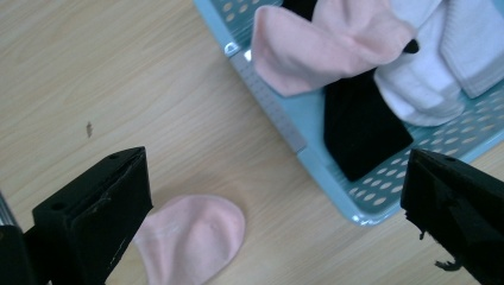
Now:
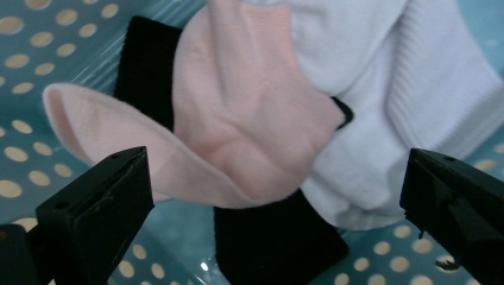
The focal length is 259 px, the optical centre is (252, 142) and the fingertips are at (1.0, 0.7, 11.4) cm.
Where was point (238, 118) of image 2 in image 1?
[356, 31]
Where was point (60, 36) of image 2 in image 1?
out of view
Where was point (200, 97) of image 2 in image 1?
[332, 24]
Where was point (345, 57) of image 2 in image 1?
[416, 9]
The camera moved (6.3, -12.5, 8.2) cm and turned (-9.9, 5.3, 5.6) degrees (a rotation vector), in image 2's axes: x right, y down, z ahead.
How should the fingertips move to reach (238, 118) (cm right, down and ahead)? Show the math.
In image 1: (356, 31)
Lens distortion: small
Corrected for the turn = (356, 31) rotated by (9.9, -5.3, -5.6) degrees = (324, -32)
Shift in y = -32 - 118 = -150 px
Pixels from centre = -32 - 142 = -174 px
Depth = (focal length * move down - pixels from centre * move ahead) / shift = (259 * (-12.5) - (-174) * 8.2) / (-150) = (-3237.5 - (-1426.8)) / (-150) = -1810.7 / (-150) = 12.1 cm
Right of the camera = (x - centre x) * depth / focal length = (238 - 252) * 12.1 / 259 = -0.7 cm
Down from the camera = (y - centre y) * depth / focal length = (118 - 142) * 12.1 / 259 = -1.1 cm
Offset = (right, down, depth) - fingertips = (-0.7, -1.1, 12.1) - (1.0, 0.7, 11.4) = (-1.7, -1.8, 0.7) cm
Is that point where the fingertips would close? maybe
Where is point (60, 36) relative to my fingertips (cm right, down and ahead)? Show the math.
In image 1: out of view, so can't triangulate
Depth: about 12.1 cm
Right of the camera = (x - centre x) * depth / focal length = (60 - 252) * 12.1 / 259 = -9.0 cm
Down from the camera = (y - centre y) * depth / focal length = (36 - 142) * 12.1 / 259 = -5.0 cm
Offset = (right, down, depth) - fingertips = (-9.0, -5.0, 12.1) - (1.0, 0.7, 11.4) = (-10.0, -5.7, 0.7) cm
Is that point where the fingertips would close? no
